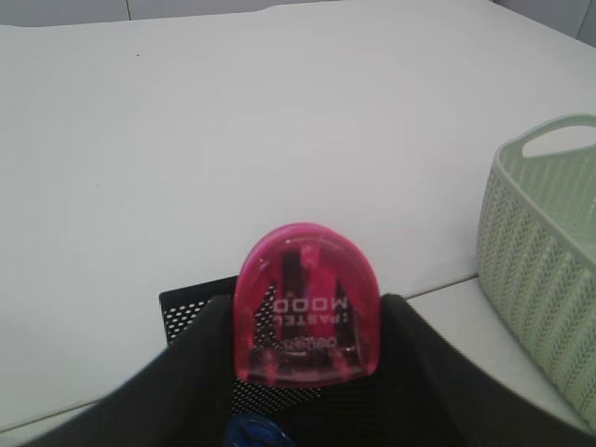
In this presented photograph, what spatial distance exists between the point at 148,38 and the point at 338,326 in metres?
0.592

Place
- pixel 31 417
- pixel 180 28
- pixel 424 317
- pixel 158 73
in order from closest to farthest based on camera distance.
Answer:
pixel 31 417 < pixel 424 317 < pixel 158 73 < pixel 180 28

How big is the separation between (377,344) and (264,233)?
221mm

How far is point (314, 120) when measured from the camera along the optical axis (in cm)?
46.2

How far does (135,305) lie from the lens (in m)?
0.276

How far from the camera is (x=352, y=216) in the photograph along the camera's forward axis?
35.0 cm

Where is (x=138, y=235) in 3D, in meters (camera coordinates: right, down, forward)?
(-0.113, 0.019, 0.323)

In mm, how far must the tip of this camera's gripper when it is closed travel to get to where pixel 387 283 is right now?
188

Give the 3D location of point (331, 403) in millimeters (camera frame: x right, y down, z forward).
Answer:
(16, 96, 226)

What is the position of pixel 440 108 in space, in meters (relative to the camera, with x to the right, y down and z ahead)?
(0.152, -0.108, 0.494)

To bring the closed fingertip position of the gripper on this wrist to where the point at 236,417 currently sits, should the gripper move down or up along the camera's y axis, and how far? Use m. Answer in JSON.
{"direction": "down", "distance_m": 0.064}

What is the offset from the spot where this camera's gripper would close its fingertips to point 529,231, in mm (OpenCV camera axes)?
(113, -20, 111)

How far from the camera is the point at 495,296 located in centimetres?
27.6

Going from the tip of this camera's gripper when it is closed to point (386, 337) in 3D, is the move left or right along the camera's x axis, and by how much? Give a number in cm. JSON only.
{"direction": "right", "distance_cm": 1.8}

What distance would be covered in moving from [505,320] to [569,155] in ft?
0.386

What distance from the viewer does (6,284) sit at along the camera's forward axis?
28.4 cm

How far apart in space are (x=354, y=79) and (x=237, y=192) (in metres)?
0.253

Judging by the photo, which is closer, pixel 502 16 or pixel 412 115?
pixel 412 115

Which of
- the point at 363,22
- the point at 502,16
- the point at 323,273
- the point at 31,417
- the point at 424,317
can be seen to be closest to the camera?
the point at 323,273

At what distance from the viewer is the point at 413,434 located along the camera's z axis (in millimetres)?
89

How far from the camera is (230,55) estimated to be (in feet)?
1.896

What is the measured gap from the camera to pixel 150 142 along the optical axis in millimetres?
416

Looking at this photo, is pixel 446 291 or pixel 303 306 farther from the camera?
pixel 446 291

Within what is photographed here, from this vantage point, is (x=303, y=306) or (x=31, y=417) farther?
(x=31, y=417)

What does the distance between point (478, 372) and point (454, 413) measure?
0.016 metres

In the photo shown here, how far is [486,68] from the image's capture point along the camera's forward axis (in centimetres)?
58.6

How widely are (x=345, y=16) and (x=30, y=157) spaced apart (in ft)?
1.689
